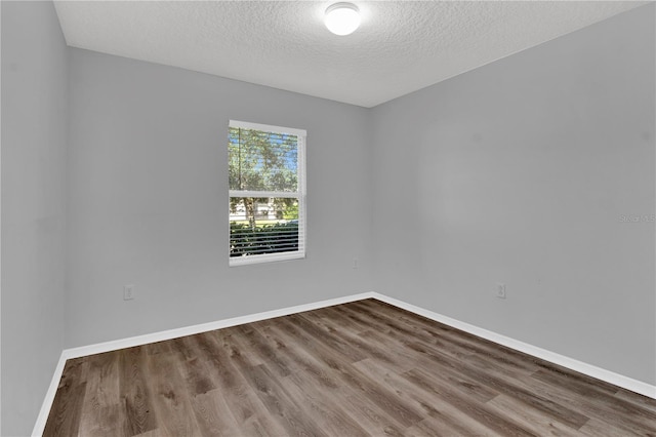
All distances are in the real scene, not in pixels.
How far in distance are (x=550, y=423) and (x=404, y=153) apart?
290 cm

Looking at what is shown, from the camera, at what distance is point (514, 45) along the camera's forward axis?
8.91 feet

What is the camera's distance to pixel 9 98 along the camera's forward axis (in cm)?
137

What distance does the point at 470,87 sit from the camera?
3219 millimetres

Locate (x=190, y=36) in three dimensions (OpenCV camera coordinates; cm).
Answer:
(-107, -141, 255)

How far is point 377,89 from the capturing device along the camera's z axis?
3756 millimetres

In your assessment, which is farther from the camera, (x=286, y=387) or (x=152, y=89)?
(x=152, y=89)

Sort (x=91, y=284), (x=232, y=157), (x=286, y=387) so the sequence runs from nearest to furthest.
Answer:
1. (x=286, y=387)
2. (x=91, y=284)
3. (x=232, y=157)

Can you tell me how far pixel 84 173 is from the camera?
2750mm

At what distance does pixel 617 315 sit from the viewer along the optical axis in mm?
2307

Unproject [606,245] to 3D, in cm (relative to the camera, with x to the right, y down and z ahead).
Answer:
(199, 19, 235)

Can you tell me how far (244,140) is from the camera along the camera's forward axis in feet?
11.6

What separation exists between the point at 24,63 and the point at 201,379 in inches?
83.5

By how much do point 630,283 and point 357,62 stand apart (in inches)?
107

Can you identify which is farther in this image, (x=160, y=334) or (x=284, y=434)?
(x=160, y=334)

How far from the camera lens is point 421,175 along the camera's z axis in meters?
3.77

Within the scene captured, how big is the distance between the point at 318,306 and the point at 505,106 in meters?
2.89

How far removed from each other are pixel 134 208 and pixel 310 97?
2264 millimetres

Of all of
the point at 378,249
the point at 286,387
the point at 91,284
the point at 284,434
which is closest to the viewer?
the point at 284,434

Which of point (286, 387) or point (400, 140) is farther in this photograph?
point (400, 140)

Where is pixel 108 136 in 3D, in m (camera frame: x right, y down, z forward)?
(-1.90, -0.70, 2.84)

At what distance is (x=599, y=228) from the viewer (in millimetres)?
2383

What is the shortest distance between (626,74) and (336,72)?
2.24 metres
